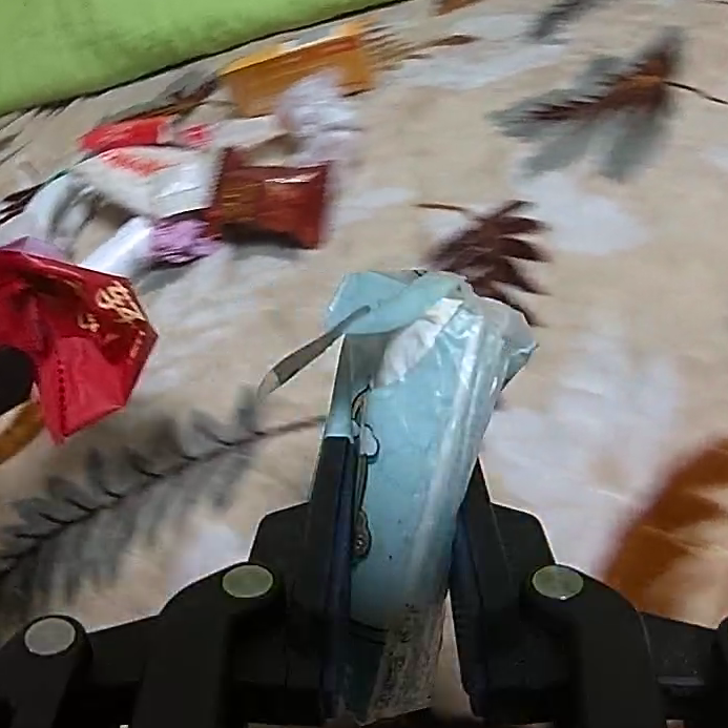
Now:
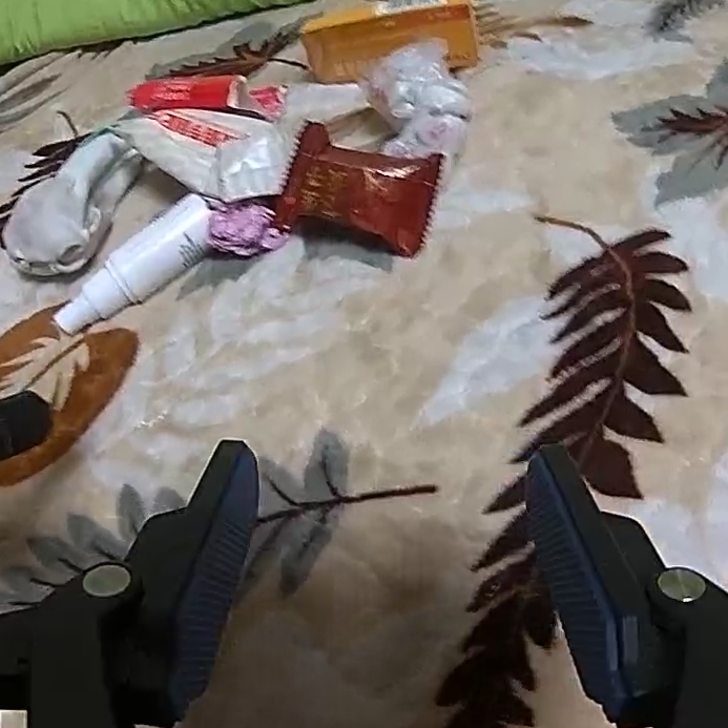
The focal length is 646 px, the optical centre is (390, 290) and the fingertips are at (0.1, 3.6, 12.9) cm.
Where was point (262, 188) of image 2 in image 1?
[191, 205]
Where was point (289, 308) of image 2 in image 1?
[218, 299]
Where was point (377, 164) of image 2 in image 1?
[281, 174]
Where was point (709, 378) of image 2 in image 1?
[566, 312]
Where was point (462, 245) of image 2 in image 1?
[356, 234]
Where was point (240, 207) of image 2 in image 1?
[174, 222]
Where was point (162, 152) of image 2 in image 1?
[109, 186]
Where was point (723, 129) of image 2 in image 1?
[587, 113]
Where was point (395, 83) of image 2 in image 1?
[298, 108]
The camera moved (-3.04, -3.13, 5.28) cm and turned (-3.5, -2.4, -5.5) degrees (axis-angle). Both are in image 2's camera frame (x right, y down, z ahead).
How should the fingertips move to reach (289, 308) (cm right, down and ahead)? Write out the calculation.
In image 1: (218, 299)
Lens distortion: small
With the camera's turn undone = (218, 299) rotated by (3.5, 2.4, 5.5) degrees = (248, 245)
Disparity in y = 245 - 308 = -63 px
Pixels from centre = 245 - 290 = -45 px
Depth = (focal length × move down - pixels from centre × move ahead) / disparity = (646 × (-3.13) - (-45) × 5.28) / (-63) = (-2021.98 - (-237.6)) / (-63) = -1784.38 / (-63) = 28.3 cm
Right of the camera = (x - centre x) × depth / focal length = (289 - 390) × 28.3 / 646 = -4.4 cm
Down from the camera = (y - centre y) × depth / focal length = (308 - 290) × 28.3 / 646 = 0.8 cm
From the fingertips = (right, down, depth) - fingertips = (-4.4, 0.8, 28.3) - (0.1, 3.6, 12.9) = (-4.5, -2.8, 15.4) cm
Between the fingers? no
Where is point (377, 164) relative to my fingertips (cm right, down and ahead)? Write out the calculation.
In image 1: (281, 174)
Lens distortion: small
With the camera's turn undone = (281, 174) rotated by (3.5, 2.4, 5.5) degrees = (321, 125)
Disparity in x = 321 - 377 = -56 px
Pixels from centre = 321 - 390 = -69 px
Depth = (focal length × move right - pixels from centre × move ahead) / disparity = (646 × (-3.04) - (-69) × 5.28) / (-56) = (-1963.84 - (-364.32)) / (-56) = -1599.52 / (-56) = 28.6 cm
Right of the camera = (x - centre x) × depth / focal length = (377 - 390) × 28.6 / 646 = -0.6 cm
Down from the camera = (y - centre y) × depth / focal length = (164 - 290) × 28.6 / 646 = -5.6 cm
From the fingertips = (right, down, depth) - fingertips = (-0.6, -5.6, 28.6) - (0.1, 3.6, 12.9) = (-0.7, -9.2, 15.7) cm
Between the fingers? no
